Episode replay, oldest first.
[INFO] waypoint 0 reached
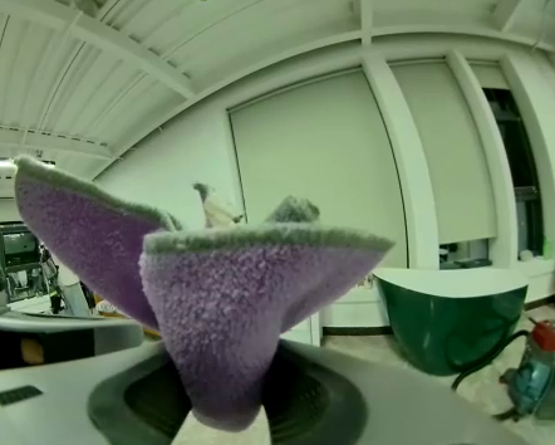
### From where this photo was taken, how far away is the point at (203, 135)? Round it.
2.0 m

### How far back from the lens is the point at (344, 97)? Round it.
1.7 m

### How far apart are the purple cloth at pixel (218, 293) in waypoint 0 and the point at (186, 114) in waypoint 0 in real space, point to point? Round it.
2.7 m

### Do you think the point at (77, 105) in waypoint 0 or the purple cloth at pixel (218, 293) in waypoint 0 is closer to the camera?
The purple cloth at pixel (218, 293) in waypoint 0

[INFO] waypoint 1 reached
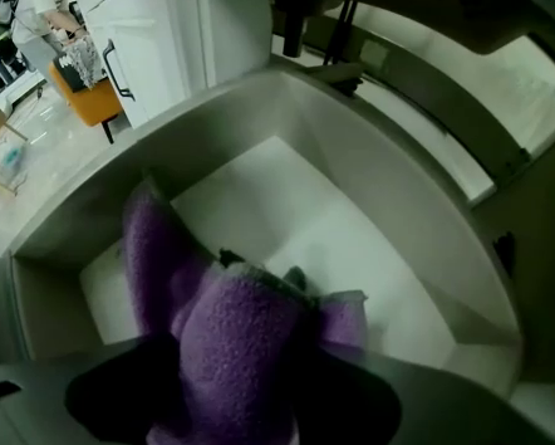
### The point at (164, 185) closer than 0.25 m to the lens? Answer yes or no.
Yes

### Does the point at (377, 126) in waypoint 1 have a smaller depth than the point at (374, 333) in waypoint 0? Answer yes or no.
Yes

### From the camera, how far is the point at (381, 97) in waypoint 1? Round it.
0.5 m

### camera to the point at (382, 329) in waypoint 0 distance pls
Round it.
1.5 m

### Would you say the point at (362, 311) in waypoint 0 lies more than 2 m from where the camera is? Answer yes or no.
No

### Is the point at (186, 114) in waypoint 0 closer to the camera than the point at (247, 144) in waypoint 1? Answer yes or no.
No

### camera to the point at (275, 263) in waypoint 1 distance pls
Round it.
0.1 m

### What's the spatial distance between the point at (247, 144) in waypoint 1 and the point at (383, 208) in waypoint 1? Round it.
0.1 m

